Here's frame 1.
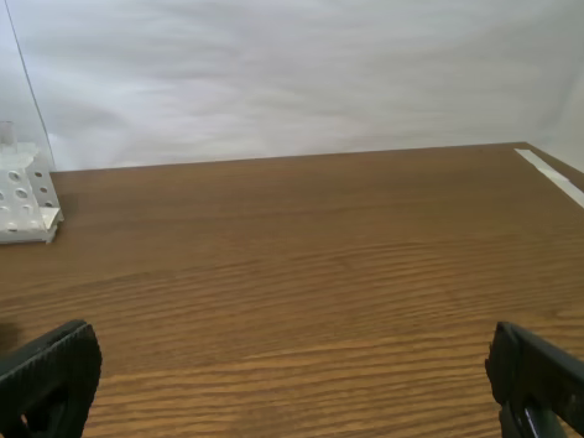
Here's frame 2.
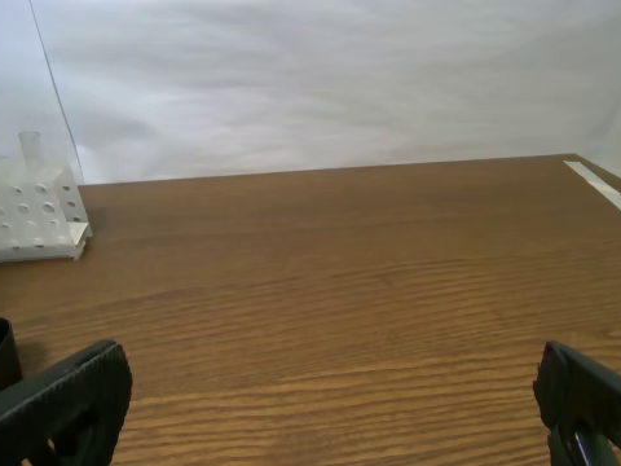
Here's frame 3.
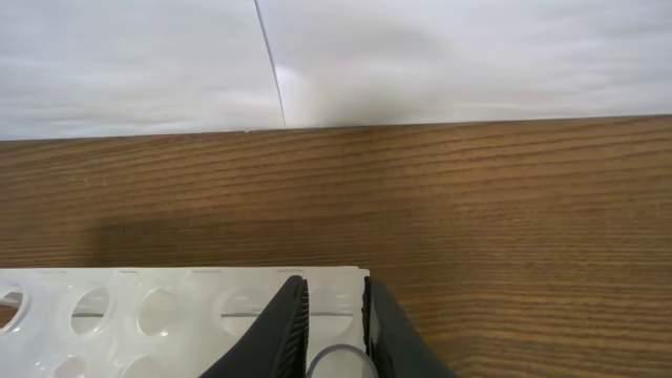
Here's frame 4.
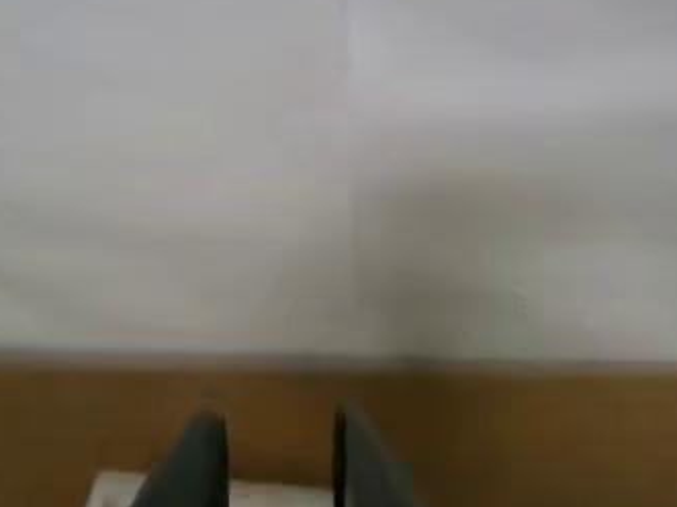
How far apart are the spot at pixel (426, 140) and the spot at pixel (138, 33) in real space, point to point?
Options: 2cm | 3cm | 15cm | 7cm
15cm
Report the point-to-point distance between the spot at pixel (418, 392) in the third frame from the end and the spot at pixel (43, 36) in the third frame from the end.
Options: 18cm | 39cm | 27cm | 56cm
56cm
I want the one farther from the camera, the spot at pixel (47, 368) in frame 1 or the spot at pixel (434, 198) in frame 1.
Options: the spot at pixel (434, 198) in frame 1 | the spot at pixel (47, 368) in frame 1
the spot at pixel (434, 198) in frame 1
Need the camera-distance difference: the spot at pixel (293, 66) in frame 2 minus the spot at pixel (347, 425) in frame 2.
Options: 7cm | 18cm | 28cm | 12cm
28cm
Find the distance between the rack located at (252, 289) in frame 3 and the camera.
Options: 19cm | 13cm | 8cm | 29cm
13cm
